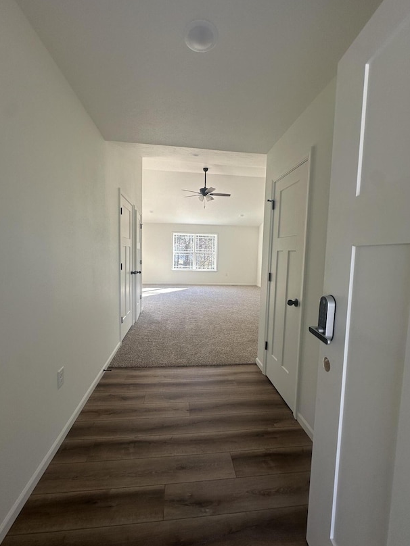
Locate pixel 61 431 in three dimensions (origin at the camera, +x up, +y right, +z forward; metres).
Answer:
(-1.04, -0.94, 1.51)

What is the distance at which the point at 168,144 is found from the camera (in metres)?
2.28

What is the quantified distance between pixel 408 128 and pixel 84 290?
2.00m

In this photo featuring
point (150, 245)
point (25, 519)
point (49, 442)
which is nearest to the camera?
point (25, 519)

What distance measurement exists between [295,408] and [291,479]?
0.53m

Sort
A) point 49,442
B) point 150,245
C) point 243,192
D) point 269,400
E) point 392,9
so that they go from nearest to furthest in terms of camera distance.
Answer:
point 392,9
point 49,442
point 269,400
point 243,192
point 150,245

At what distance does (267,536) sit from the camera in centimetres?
106

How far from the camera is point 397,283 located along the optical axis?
596 millimetres

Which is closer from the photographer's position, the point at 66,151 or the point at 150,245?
the point at 66,151

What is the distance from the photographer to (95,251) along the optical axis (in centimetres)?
206

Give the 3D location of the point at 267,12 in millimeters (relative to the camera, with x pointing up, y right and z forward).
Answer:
(1170, 281, 1020)

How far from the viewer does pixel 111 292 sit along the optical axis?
261 cm

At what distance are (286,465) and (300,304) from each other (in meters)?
1.02

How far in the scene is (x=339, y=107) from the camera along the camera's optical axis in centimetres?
84

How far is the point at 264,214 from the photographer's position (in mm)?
2364

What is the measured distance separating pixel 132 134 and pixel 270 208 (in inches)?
59.1

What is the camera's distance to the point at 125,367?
2509 millimetres

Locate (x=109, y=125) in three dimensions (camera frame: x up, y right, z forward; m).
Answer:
(1.28, -0.82, 1.96)

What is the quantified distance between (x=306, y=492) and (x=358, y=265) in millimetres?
1327

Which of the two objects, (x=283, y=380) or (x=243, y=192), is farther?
(x=243, y=192)

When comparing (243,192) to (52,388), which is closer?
(52,388)

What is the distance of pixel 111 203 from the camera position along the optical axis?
8.27 feet

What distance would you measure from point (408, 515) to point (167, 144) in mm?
2679
